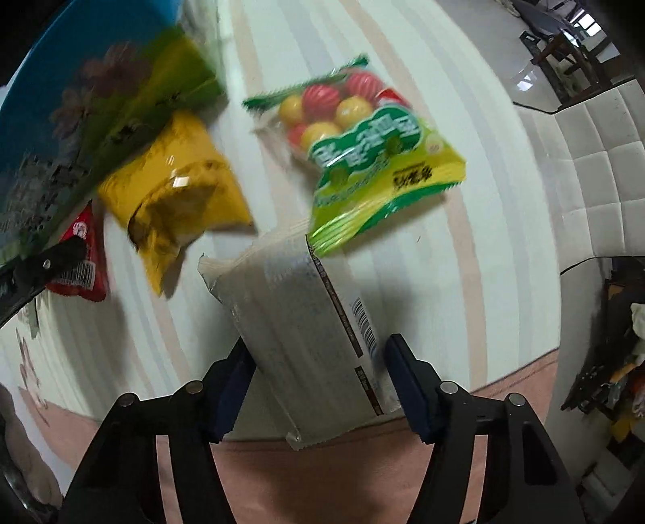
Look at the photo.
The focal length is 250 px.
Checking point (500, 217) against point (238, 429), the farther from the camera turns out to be point (238, 429).
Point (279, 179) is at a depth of 0.11 metres.
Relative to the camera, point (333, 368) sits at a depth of 0.10 metres.
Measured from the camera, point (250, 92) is 0.11 metres away.
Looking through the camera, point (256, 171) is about 0.12 metres away.
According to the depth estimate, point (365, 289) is 0.12 metres from the camera.
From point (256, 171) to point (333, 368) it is 0.10 metres.
